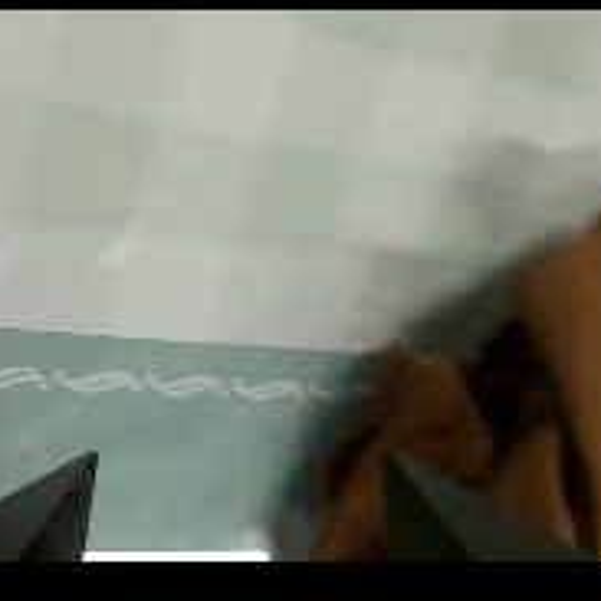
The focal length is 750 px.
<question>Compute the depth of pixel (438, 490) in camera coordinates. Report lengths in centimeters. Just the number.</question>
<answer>16.9</answer>
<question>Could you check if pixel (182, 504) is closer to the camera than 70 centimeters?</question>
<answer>Yes.</answer>
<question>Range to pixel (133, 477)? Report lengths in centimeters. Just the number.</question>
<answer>31.5</answer>
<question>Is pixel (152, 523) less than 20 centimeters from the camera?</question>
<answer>No.</answer>
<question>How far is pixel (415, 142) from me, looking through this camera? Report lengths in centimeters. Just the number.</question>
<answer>31.0</answer>
